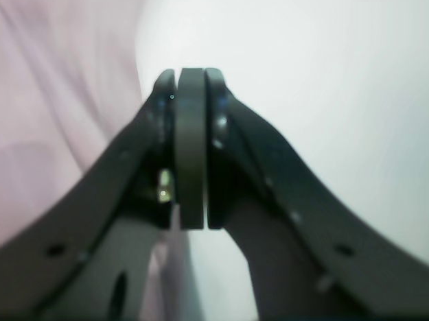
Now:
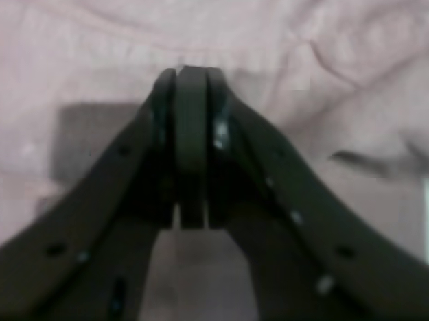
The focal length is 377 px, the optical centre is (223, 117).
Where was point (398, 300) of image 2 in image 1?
on the gripper
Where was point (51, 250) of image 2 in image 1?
on the gripper
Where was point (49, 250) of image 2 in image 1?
on the gripper
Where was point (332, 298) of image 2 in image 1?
on the gripper
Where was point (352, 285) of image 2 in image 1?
on the gripper
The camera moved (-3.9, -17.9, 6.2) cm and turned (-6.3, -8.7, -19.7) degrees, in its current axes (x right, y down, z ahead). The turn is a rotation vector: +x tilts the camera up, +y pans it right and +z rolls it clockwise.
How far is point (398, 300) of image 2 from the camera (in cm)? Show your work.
In image 1: it moves with the camera, so can't triangulate
Depth by eye ≈ 4.9 cm
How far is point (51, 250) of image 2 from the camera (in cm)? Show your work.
In image 1: it moves with the camera, so can't triangulate
Depth by eye ≈ 5.8 cm
